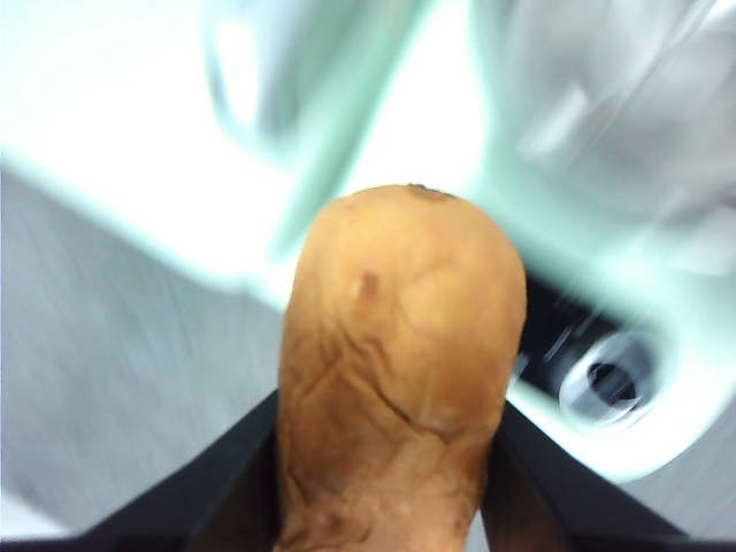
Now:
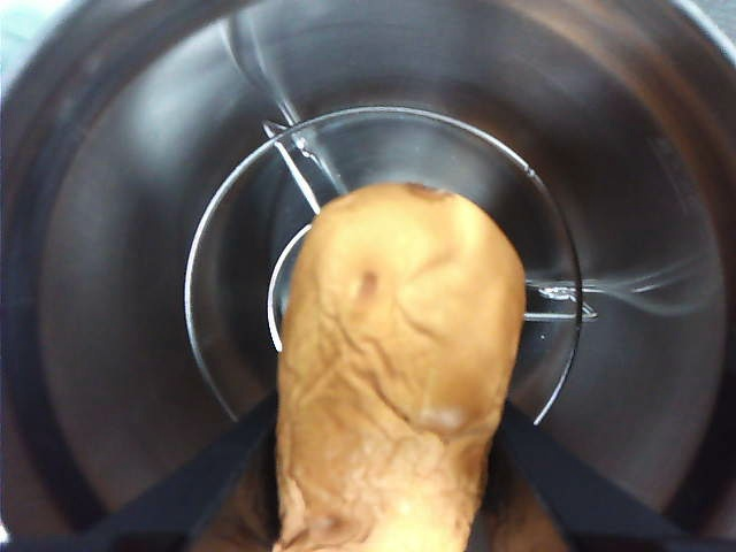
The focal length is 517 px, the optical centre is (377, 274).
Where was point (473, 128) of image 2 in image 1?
out of view
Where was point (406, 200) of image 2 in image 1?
moved
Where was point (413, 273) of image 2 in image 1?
moved
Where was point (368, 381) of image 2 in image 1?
moved
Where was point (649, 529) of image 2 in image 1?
on the gripper
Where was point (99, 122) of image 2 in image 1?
out of view
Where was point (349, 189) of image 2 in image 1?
out of view
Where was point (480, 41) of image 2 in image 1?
out of view
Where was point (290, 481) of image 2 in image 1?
moved
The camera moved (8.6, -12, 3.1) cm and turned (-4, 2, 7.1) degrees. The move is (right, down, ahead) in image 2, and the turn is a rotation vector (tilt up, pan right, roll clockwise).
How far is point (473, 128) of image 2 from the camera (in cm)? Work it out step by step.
In image 1: out of view, so can't triangulate
Depth by eye ~ 12.0 cm
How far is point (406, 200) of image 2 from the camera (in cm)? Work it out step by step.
In image 1: it moved, so can't triangulate
Depth by eye ~ 7.1 cm
